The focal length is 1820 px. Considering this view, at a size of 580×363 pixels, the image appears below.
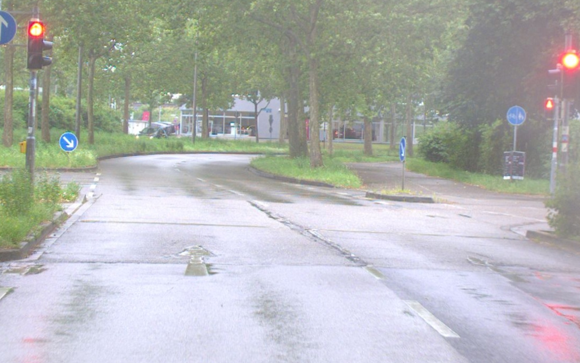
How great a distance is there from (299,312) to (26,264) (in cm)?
537

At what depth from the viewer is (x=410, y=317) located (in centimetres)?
1501

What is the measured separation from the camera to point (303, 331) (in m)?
13.7

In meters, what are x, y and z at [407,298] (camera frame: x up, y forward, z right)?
(-1.05, 16.43, 1.06)

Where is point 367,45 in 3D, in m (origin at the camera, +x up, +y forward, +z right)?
(5.35, 71.99, 3.06)

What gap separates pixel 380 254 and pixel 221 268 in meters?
3.57

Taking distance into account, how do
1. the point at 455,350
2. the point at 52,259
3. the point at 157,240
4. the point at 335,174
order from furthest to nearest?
the point at 335,174 → the point at 157,240 → the point at 52,259 → the point at 455,350

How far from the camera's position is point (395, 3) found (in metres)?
76.4

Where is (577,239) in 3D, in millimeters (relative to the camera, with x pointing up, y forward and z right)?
(-848, 26945, 4250)

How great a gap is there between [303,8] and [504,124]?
12.1 metres

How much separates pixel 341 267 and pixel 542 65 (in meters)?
48.8

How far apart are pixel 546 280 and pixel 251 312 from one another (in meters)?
5.48

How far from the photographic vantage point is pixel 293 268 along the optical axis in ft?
64.3

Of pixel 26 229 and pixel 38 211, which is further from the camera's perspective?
pixel 38 211

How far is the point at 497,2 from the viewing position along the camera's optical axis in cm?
6623

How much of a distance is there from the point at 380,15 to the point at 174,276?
4515cm

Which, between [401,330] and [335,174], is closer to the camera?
[401,330]

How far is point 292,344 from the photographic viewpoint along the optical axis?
13.0m

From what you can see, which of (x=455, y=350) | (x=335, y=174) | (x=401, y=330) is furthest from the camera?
(x=335, y=174)

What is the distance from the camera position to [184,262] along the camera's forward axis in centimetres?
2007

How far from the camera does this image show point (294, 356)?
12.3 meters

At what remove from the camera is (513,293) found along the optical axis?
698 inches
